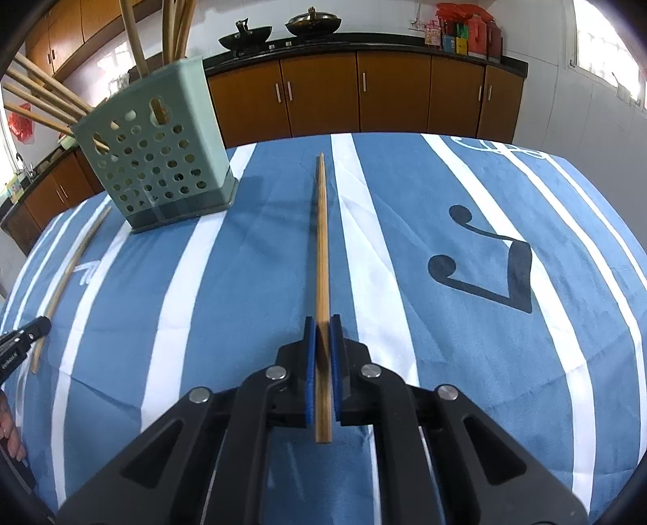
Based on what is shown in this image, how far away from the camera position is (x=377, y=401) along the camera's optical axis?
0.201ft

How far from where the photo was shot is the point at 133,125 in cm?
13.1

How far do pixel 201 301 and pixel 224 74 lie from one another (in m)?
1.286

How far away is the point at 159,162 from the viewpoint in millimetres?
166

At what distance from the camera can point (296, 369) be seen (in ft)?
0.250

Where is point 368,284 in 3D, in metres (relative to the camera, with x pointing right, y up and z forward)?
(0.028, -0.013, 0.150)

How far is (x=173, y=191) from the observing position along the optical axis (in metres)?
0.192

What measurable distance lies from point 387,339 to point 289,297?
0.207ft

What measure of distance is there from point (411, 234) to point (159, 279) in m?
0.200

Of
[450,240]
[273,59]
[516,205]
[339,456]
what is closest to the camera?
[339,456]

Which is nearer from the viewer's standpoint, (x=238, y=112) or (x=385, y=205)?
(x=385, y=205)

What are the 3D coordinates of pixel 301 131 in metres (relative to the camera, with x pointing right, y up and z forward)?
(-0.112, 0.718, 1.211)

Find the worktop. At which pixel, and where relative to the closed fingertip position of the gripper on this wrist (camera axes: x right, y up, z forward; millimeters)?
(465, 343), offset (79, -9, -12)

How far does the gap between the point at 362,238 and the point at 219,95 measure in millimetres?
1293

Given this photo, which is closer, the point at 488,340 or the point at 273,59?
the point at 488,340

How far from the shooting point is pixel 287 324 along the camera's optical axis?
0.452 ft

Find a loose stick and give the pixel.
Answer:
(67, 275)

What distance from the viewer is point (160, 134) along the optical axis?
0.147 m

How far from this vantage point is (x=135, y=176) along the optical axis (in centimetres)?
16.9
